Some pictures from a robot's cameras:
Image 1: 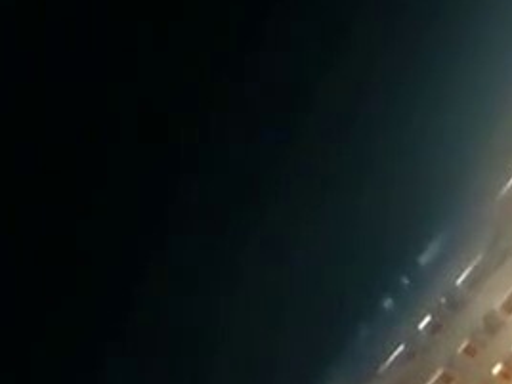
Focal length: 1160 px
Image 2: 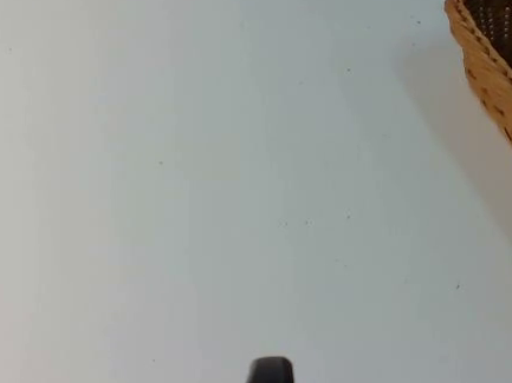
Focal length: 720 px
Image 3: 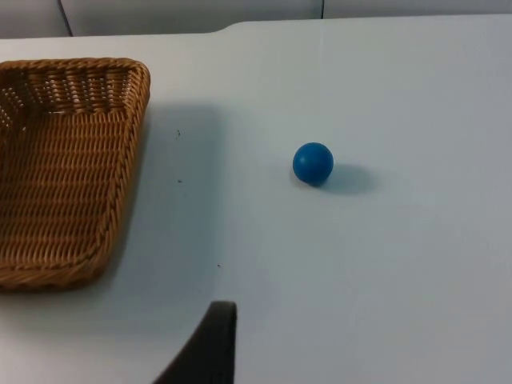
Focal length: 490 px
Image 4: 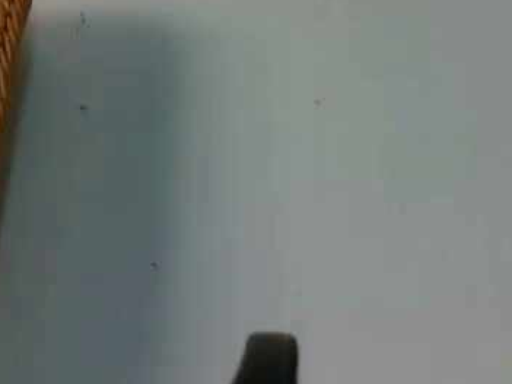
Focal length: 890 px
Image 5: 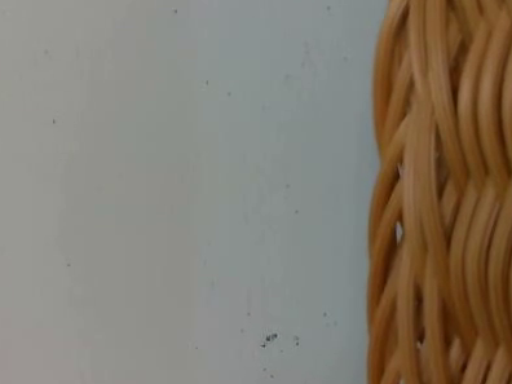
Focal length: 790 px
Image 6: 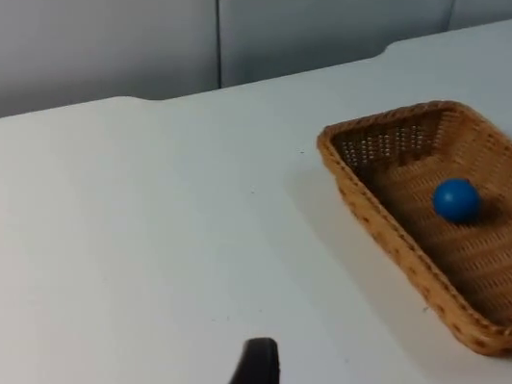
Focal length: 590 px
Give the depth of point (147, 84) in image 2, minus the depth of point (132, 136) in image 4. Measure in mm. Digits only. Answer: 103
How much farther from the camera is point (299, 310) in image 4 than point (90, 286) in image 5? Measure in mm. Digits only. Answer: 200
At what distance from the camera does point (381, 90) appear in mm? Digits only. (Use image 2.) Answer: 608
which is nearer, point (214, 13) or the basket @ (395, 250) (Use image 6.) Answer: basket @ (395, 250)
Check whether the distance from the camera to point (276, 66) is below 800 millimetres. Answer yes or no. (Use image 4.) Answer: yes
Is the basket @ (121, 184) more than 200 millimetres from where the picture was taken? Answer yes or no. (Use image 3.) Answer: yes
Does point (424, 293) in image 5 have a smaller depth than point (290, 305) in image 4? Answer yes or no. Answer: yes
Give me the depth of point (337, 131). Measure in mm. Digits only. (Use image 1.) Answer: 285
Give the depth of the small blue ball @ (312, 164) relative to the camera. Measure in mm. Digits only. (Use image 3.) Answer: 485
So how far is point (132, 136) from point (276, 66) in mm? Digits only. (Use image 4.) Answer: 102
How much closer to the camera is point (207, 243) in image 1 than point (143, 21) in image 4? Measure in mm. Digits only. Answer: 297
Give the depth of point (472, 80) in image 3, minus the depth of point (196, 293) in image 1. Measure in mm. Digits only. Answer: 325
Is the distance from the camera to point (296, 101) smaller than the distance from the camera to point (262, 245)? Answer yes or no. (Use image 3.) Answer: no
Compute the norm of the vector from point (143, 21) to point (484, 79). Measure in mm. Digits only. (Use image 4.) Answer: 219
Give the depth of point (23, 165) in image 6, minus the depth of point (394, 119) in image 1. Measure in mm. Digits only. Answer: 405
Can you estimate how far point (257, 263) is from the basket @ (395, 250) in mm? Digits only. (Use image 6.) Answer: 133
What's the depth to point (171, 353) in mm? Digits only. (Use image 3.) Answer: 394
